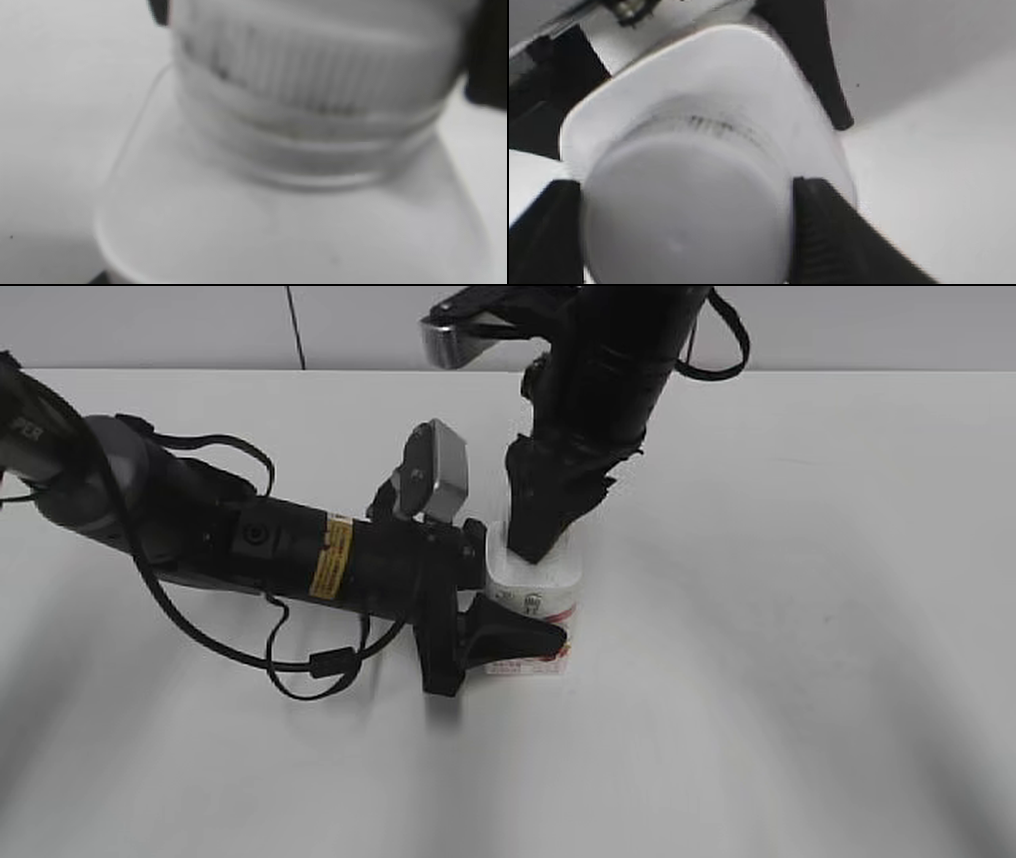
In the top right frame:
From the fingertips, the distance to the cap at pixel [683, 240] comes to 2.3 centimeters.
